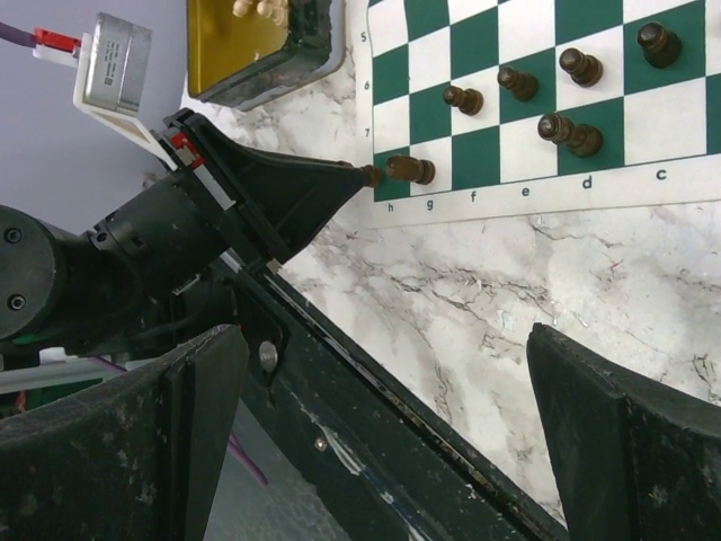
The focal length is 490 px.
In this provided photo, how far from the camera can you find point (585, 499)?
0.328ft

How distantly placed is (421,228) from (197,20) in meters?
0.334

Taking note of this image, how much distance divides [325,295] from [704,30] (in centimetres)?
31.6

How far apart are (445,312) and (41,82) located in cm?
54.8

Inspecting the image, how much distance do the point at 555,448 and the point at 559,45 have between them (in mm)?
236

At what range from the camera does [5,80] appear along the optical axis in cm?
56.6

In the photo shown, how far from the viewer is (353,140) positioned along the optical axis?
1.303 feet

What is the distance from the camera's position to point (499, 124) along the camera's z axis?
29.7cm

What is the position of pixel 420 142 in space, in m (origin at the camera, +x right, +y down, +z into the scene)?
(0.043, -0.090, 0.343)

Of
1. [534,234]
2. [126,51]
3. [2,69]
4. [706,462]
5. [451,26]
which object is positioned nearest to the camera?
[706,462]

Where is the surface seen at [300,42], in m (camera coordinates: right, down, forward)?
(-0.045, -0.172, 0.372)

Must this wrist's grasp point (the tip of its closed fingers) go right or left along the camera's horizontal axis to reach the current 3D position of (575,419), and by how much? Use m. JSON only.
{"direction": "right", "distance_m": 0.041}

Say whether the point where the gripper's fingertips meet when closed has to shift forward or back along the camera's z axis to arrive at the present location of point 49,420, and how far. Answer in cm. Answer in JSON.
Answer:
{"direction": "back", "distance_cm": 6.7}

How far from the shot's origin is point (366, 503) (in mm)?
392

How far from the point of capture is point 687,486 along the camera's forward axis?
2.44 inches

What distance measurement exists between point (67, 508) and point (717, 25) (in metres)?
0.289

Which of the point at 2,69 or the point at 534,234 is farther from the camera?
the point at 2,69

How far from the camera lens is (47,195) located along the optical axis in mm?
645

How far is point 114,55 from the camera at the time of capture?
0.777 feet

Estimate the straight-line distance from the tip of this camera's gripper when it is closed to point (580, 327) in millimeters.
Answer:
163

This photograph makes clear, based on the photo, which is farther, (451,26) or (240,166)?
(451,26)

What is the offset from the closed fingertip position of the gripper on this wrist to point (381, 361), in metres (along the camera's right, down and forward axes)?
(0.009, 0.051, 0.231)

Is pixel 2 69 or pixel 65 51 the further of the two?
pixel 2 69

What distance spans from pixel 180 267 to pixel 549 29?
253mm

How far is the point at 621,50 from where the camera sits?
0.796ft

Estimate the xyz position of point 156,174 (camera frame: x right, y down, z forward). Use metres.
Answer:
(-0.285, -0.135, 0.710)

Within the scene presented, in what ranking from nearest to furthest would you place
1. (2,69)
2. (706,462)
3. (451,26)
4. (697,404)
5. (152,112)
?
(706,462), (697,404), (451,26), (2,69), (152,112)
